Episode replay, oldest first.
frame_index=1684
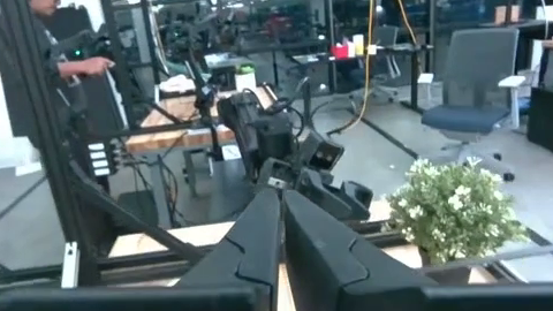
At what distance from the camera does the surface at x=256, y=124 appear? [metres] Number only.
0.559
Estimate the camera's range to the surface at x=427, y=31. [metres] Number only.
4.609
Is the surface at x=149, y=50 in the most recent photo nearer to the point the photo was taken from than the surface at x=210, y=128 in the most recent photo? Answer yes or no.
no
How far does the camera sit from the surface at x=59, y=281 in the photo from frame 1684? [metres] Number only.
0.728
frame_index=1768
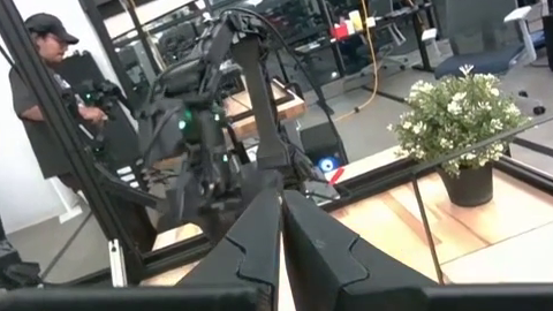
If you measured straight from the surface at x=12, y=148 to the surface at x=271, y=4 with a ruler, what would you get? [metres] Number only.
3.299
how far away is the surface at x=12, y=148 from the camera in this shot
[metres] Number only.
3.642
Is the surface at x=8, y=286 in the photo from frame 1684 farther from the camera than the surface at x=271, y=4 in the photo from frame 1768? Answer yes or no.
no
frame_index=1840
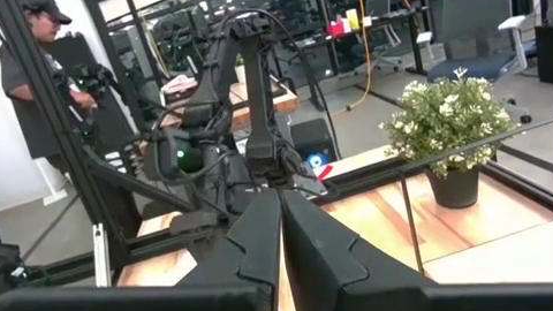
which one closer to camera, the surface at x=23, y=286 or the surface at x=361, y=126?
surface at x=23, y=286
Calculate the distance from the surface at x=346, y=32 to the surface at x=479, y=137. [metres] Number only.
4.206
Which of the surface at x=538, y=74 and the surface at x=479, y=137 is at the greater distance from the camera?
surface at x=538, y=74
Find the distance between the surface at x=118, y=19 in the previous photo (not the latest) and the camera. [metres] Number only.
4.320
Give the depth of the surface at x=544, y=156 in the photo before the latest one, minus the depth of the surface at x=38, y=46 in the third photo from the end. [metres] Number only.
1.694
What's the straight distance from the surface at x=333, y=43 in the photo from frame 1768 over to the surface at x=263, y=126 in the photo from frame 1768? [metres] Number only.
4.173
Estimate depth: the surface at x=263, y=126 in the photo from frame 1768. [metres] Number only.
0.723
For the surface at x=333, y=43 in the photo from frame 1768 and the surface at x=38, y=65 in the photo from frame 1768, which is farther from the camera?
surface at x=333, y=43 in the photo from frame 1768
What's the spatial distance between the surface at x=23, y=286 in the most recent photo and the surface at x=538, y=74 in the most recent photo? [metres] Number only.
4.119
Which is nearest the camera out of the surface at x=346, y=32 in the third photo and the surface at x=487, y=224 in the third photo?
surface at x=487, y=224 in the third photo
